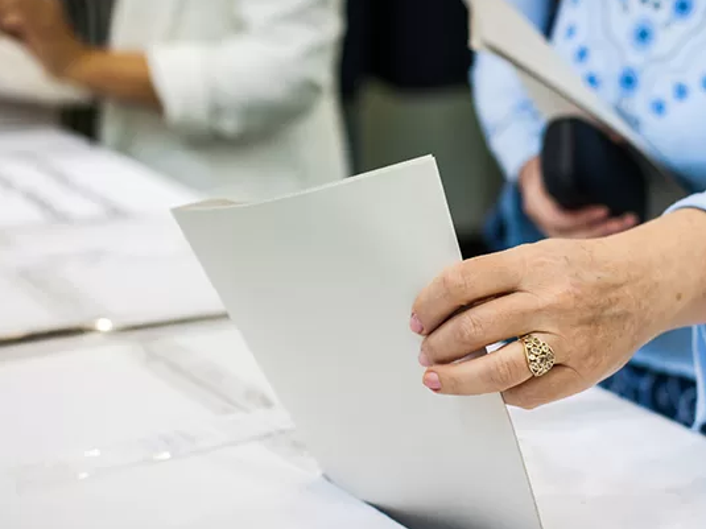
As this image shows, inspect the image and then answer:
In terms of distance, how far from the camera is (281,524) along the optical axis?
757 millimetres

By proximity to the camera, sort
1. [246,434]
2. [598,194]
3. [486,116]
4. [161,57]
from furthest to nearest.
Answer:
[161,57] → [486,116] → [598,194] → [246,434]

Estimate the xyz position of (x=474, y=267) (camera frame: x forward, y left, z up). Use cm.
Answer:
(64, -6, 0)

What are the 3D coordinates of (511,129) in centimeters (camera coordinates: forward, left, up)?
(127, -15, 13)

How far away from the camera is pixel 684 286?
0.74 metres

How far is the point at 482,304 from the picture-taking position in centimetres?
66

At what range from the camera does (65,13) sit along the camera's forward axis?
2.06m

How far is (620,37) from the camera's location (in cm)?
108

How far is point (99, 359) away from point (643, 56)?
1.62 ft

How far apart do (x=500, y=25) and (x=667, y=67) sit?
0.70ft

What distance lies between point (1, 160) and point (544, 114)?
98cm

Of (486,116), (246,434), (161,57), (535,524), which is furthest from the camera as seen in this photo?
(161,57)

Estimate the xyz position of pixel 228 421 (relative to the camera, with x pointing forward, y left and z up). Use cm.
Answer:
(91, 8, -11)

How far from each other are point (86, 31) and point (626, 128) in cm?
125

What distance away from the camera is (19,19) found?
6.41 ft

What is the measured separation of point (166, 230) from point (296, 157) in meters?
0.54

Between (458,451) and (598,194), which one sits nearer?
(458,451)

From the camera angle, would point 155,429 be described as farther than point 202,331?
No

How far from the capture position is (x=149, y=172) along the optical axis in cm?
172

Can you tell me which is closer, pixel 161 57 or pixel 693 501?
pixel 693 501

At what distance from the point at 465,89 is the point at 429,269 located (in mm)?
3270

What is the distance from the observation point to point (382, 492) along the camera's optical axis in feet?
2.51

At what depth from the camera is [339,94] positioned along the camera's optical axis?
334 cm
